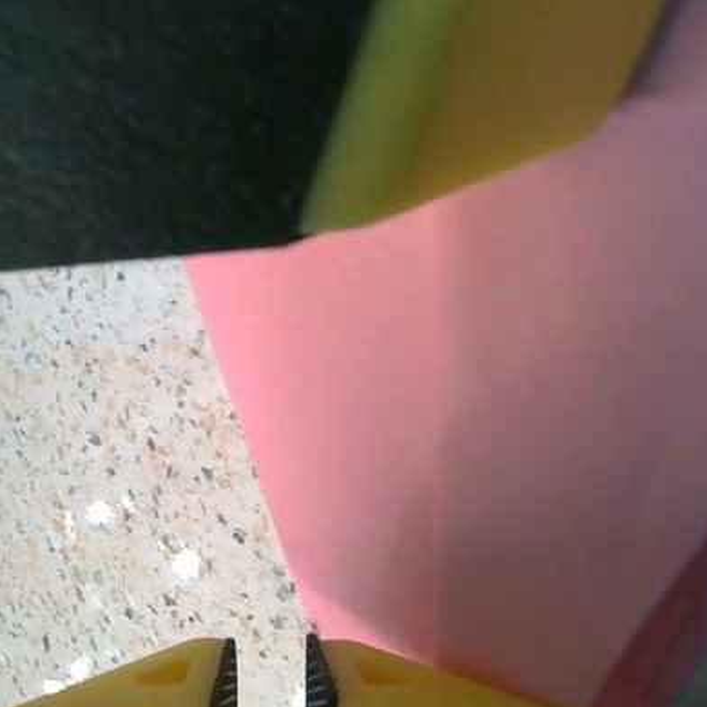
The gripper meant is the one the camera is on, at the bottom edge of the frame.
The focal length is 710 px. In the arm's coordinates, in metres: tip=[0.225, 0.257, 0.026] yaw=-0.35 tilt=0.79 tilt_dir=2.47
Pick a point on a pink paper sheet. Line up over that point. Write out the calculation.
Pink paper sheet: pixel (539, 403)
Where the gripper would land: (366, 614)
Gap right in the picture ~ 0.024 m
Gap up in the picture ~ 0.036 m
Picture right, in the arm's axes = (cos(yaw), sin(yaw)) = (cos(-0.35), sin(-0.35)) = (0.939, -0.343)
Picture up, in the arm's axes = (-sin(yaw), cos(yaw)) = (0.343, 0.939)
Move = gap right * picture right + gap up * picture up = 0.024 * (0.939, -0.343) + 0.036 * (0.343, 0.939) = (0.035, 0.026) m
Goal = tip + move = (0.225, 0.257) + (0.035, 0.026) = (0.260, 0.283) m
Distance to move = sqrt(0.035**2 + 0.026**2) = 0.044 m
Lined up before moving (within 0.02 m)? 0.044 >= 0.02, so no
